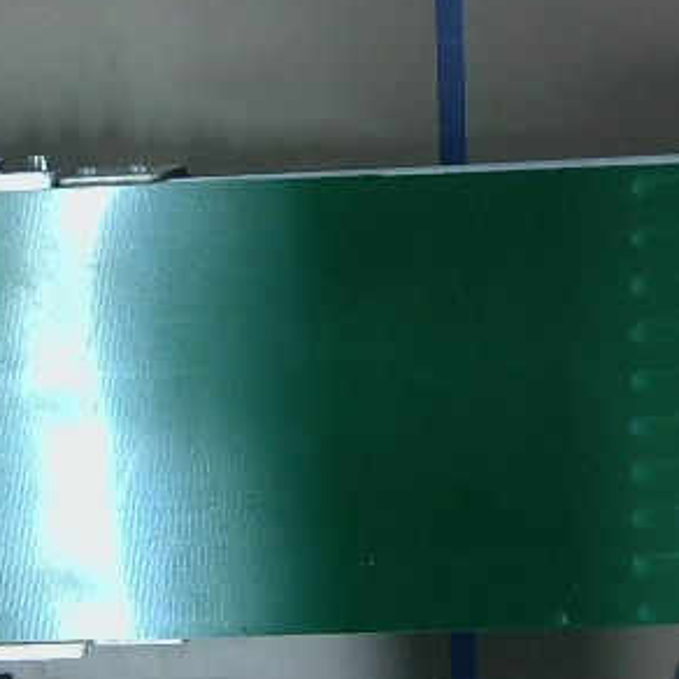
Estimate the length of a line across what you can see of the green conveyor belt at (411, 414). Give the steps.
True size ≈ 14.7 cm
Endpoints: (403, 176), (419, 629)
Size in the image = sqrt((419 - 403)^2 + (629 - 176)^2) = 453 px
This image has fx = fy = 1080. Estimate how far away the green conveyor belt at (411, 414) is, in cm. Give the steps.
Distance = focal length * true size / size in the image = 1080 * 14.7 / 453 = 35.0 cm
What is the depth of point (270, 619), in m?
0.353
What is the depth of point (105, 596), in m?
0.355
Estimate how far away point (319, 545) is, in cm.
35.0
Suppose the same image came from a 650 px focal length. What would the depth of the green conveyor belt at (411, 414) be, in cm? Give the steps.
Distance = focal length * true size / size in the image = 650 * 14.7 / 453 = 21.1 cm
